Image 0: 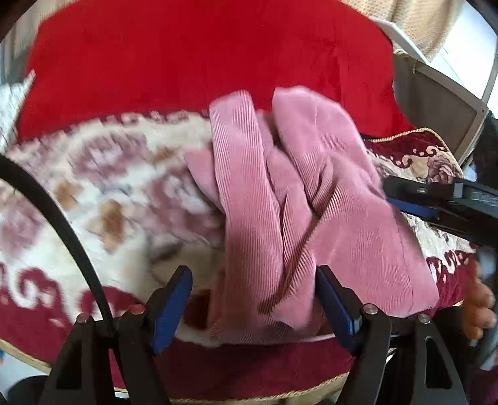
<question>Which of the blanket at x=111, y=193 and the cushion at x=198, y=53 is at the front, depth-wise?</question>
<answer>The blanket</answer>
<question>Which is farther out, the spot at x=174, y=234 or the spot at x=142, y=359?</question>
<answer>The spot at x=174, y=234</answer>
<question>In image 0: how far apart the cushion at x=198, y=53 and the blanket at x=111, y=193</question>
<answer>About 425mm</answer>
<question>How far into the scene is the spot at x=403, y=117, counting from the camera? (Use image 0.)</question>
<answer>About 631mm</answer>
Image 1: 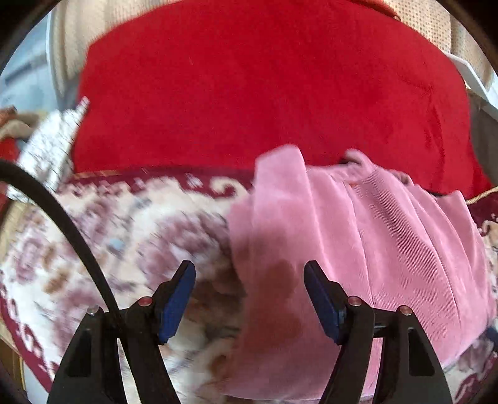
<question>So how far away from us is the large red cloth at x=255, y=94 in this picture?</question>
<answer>About 320mm</answer>
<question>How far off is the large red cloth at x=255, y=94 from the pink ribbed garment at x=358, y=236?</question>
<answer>About 313mm</answer>
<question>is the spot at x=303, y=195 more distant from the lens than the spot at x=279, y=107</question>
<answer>No</answer>
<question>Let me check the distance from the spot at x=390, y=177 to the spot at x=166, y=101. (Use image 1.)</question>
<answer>About 424mm</answer>
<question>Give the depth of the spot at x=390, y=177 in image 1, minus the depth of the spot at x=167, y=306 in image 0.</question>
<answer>104mm</answer>
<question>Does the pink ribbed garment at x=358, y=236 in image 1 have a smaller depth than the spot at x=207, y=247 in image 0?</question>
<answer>Yes</answer>
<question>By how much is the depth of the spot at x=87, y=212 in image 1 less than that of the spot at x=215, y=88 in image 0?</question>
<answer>199mm</answer>
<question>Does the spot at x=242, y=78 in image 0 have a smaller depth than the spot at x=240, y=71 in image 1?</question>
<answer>No</answer>
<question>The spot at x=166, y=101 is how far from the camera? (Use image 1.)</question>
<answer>About 333mm</answer>
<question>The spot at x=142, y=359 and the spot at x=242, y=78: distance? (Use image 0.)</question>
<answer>About 559mm</answer>
